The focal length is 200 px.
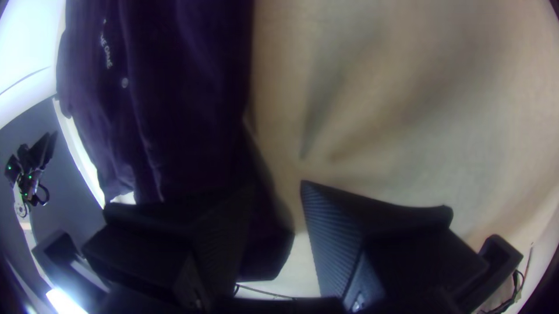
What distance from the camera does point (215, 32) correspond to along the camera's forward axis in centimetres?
8.4

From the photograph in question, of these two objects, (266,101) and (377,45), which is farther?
(266,101)

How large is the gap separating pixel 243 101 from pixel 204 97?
0.96 inches

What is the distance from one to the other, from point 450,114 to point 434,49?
0.035m

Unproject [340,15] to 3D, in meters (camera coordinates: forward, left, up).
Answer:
(0.078, -0.028, 0.055)

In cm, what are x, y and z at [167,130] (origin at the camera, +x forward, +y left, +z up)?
(9.7, 6.1, 0.2)

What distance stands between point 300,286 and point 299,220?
0.506ft

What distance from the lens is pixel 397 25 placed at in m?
0.070

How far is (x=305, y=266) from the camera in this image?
0.581 ft

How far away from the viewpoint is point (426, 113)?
8.2cm

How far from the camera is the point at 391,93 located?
8.5 cm

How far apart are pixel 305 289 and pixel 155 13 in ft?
1.074

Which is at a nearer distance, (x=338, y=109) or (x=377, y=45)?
(x=377, y=45)

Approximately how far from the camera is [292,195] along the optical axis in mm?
135

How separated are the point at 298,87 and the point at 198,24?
6.0 cm

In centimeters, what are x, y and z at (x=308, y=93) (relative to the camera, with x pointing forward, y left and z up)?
(10.1, -1.5, 2.1)

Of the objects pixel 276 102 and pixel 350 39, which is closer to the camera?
pixel 350 39

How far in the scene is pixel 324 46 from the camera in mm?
88

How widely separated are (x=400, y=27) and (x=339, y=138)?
0.066m

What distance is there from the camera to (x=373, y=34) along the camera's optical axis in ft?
0.251

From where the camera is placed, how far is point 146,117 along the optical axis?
0.306 ft
